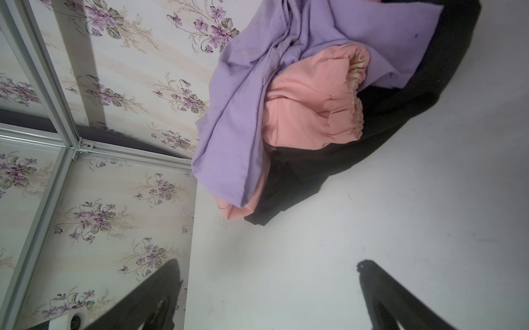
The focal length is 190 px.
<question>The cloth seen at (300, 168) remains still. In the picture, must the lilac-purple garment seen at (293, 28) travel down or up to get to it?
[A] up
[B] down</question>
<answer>B</answer>
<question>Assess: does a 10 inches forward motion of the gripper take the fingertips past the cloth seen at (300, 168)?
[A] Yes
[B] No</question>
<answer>A</answer>
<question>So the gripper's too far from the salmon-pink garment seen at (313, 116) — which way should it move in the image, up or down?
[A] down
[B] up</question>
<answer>B</answer>
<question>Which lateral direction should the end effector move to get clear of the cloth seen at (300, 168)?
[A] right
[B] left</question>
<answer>B</answer>
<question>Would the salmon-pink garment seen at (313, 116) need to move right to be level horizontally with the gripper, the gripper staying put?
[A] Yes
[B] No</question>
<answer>B</answer>
